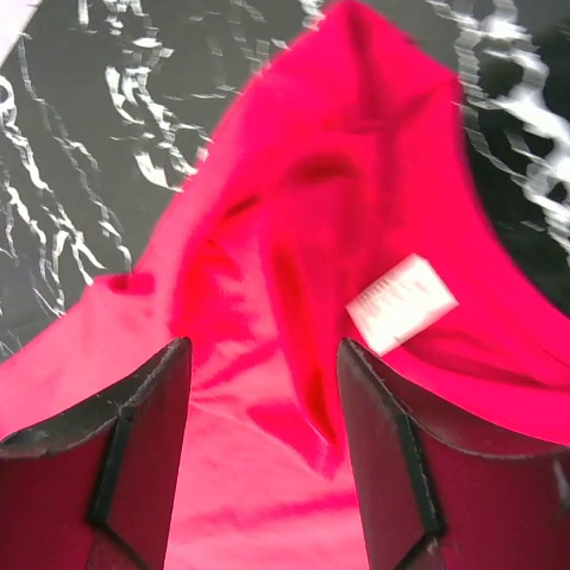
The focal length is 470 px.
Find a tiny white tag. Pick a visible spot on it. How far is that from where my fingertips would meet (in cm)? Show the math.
Where the fingertips would meet: pixel (263, 350), depth: about 14.9 cm
Tiny white tag: pixel (408, 299), depth: about 20.8 cm
Ahead = object depth - fingertip depth = 20.8 - 14.9 = 5.9 cm
Right of the fingertips: about 6.4 cm
Down from the fingertips: about -1.5 cm
Straight-line distance = sqrt(ahead^2 + right^2 + down^2) = sqrt(5.9^2 + 6.4^2 + (-1.5)^2) = 8.8 cm
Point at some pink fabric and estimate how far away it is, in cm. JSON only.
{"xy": [331, 177], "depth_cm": 17.8}
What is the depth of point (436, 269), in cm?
20.1
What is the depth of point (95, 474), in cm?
6.9
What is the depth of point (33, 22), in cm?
30.0
